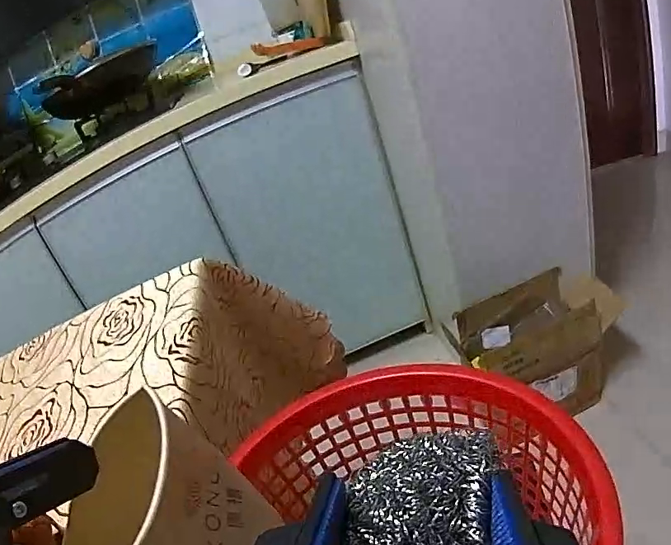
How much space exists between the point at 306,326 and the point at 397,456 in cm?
48.1

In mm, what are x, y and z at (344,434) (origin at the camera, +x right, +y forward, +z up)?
(5, 296, -97)

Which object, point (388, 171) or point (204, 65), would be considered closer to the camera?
point (388, 171)

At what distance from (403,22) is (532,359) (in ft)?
2.064

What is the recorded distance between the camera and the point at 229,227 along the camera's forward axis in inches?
42.48

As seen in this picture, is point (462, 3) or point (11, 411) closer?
point (11, 411)

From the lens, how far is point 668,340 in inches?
40.82

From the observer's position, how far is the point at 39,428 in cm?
36.0

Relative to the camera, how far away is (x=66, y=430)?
1.120 ft

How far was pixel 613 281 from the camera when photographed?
1.276m

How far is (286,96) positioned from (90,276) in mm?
562

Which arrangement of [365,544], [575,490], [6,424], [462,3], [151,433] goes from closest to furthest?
[365,544] < [151,433] < [575,490] < [6,424] < [462,3]

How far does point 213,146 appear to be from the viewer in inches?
39.28

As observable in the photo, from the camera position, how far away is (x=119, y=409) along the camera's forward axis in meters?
0.168

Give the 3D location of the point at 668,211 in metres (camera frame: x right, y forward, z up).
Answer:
(1.132, 1.490, 0.261)

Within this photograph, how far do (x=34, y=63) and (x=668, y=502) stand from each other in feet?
6.431

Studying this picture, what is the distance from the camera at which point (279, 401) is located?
50.7 cm

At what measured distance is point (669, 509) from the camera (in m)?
0.707

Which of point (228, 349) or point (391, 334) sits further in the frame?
point (391, 334)

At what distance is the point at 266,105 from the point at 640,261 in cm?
112.0

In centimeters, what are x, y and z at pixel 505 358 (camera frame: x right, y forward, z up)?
(30.8, 87.6, -15.2)

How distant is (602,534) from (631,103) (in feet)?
7.078

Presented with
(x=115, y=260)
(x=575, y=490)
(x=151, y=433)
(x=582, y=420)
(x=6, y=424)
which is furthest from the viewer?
(x=115, y=260)
